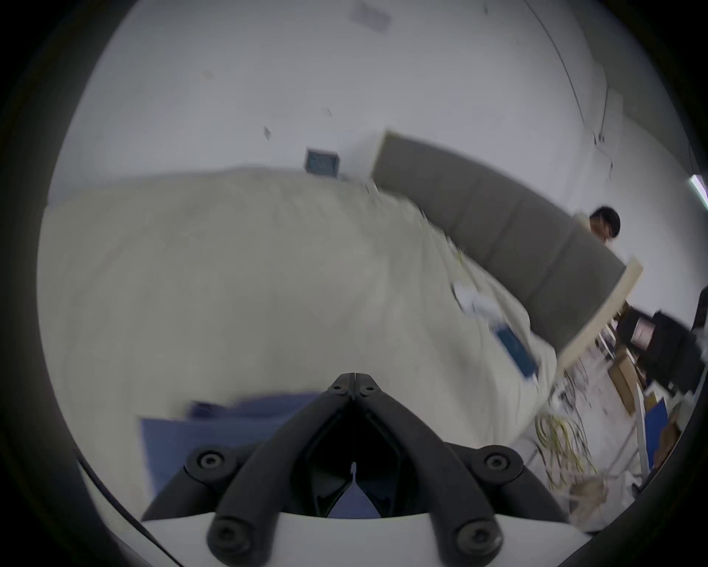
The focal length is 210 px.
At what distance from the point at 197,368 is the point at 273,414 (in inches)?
4.18

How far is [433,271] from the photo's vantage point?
1.529 feet

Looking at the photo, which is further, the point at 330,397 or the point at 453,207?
the point at 453,207

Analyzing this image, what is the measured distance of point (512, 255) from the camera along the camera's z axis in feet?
1.47

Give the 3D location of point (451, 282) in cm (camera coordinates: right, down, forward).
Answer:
(22.5, -0.3, 45.5)

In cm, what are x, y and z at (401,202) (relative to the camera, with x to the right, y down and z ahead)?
(17.9, -31.2, 74.2)

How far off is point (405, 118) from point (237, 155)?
937 millimetres

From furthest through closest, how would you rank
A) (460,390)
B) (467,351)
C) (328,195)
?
(328,195) → (467,351) → (460,390)

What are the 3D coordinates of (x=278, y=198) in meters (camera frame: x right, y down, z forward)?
(-0.218, -0.247, 0.545)

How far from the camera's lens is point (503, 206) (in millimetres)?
454

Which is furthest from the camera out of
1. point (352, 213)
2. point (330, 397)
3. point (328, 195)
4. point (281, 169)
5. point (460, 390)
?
point (281, 169)

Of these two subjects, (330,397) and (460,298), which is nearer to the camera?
(330,397)

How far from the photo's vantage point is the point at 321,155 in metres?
0.95

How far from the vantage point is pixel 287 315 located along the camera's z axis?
0.28m

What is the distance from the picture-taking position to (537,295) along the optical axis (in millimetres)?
387

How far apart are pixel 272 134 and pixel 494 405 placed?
1213 mm

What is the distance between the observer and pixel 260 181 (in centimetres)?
62.1

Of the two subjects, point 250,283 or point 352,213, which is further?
point 352,213

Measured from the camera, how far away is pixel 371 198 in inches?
29.44

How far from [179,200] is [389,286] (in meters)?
0.58

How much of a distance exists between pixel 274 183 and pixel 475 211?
66.1cm

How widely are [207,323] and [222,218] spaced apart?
0.28 metres

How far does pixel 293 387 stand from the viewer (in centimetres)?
21.2
